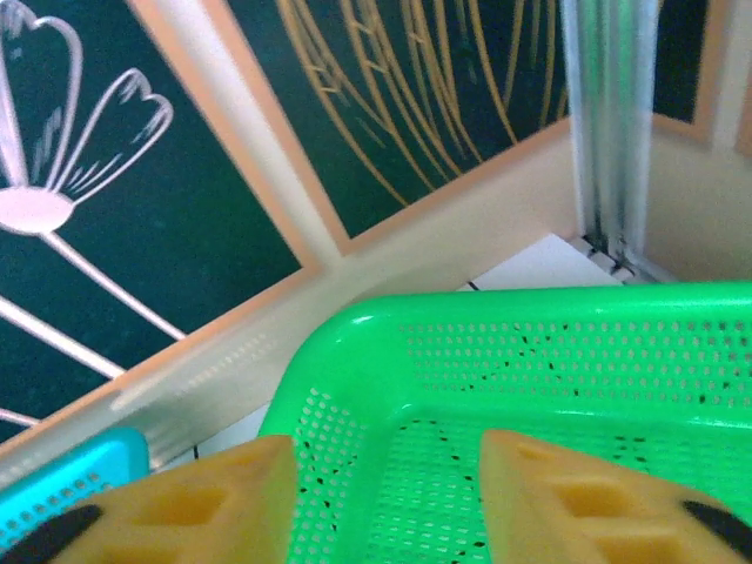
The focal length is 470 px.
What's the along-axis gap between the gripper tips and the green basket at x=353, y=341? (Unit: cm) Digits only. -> 20.7
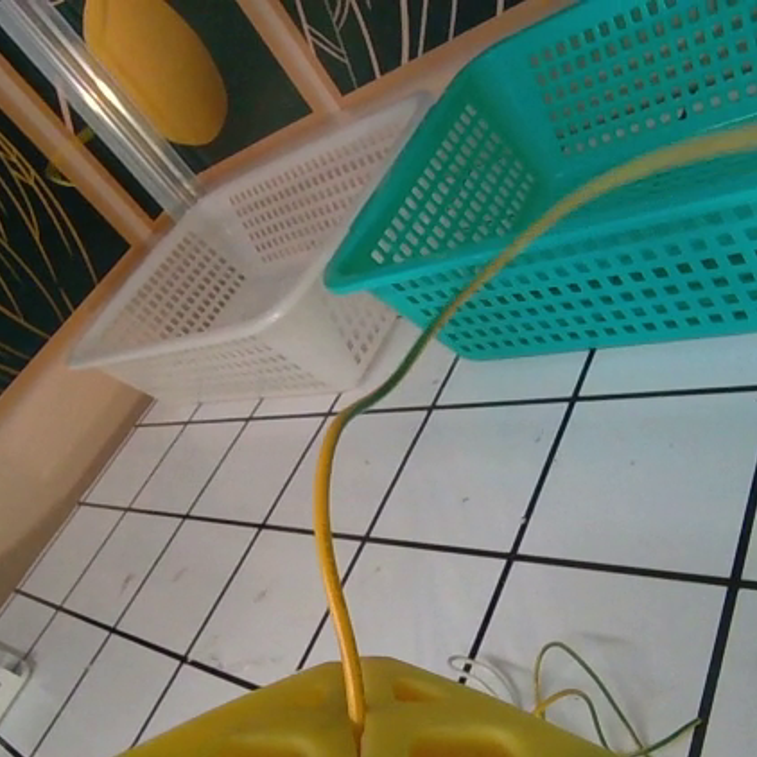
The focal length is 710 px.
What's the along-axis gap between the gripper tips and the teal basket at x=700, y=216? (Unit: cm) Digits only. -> 22.0
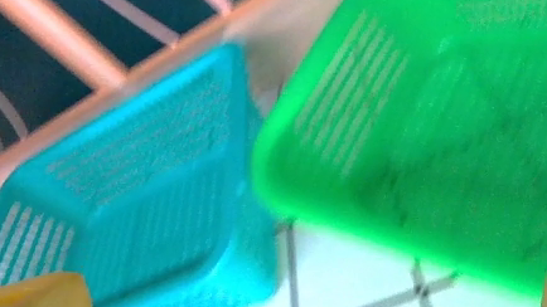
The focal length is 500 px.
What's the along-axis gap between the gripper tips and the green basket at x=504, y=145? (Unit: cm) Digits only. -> 24.8
